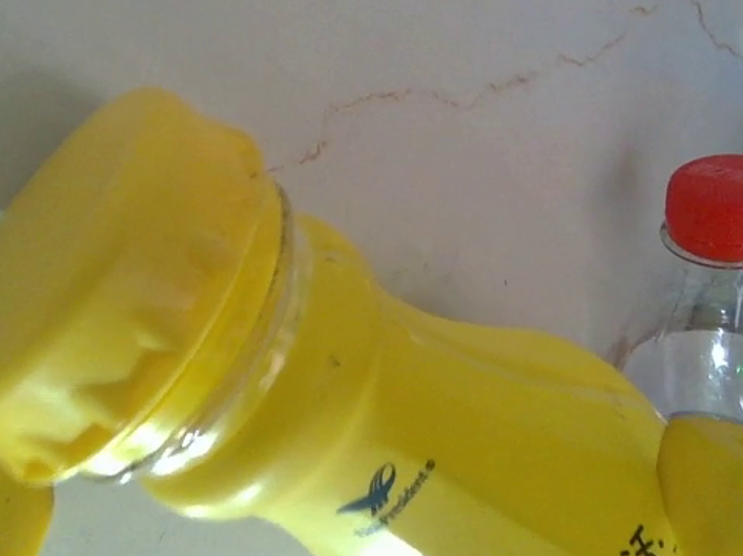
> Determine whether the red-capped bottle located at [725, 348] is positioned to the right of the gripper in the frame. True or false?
true
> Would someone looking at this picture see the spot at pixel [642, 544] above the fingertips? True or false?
false
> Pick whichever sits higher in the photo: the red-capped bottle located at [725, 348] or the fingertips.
the red-capped bottle located at [725, 348]
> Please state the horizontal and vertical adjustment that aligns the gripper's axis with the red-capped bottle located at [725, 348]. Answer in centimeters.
right 10.3, down 2.9
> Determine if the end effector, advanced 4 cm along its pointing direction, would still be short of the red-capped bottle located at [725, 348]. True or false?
true
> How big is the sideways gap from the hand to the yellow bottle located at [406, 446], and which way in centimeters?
right 0.8
